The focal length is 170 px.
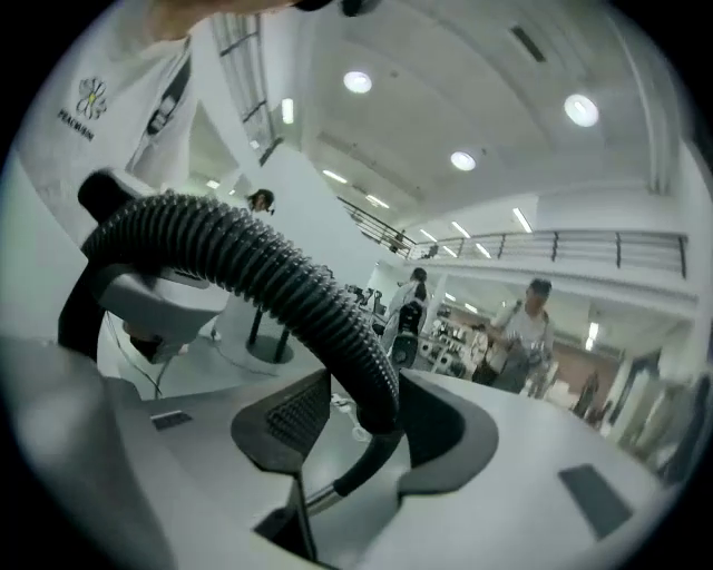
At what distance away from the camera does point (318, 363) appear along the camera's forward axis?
2048 millimetres

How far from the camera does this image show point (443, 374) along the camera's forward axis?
3.229 metres
